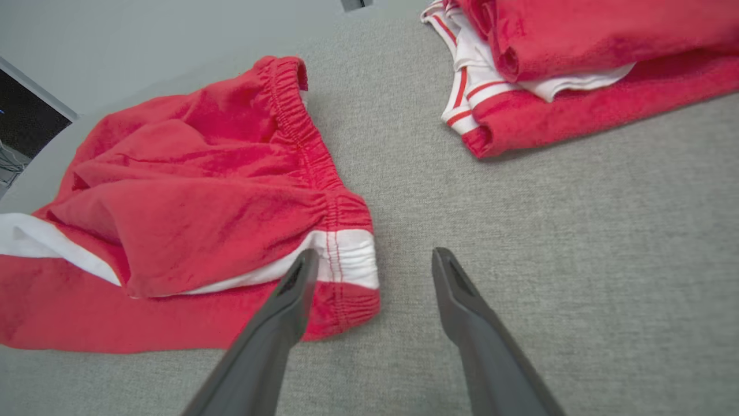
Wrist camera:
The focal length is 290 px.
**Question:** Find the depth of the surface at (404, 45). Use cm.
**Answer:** About 22.0 cm.

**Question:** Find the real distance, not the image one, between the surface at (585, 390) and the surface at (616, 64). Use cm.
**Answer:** Roughly 13.8 cm.

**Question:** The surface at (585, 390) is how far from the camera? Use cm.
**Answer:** The depth is 9.3 cm.

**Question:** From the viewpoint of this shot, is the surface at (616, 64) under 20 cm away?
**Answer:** yes

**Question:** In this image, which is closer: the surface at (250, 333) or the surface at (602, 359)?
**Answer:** Should be the surface at (250, 333).

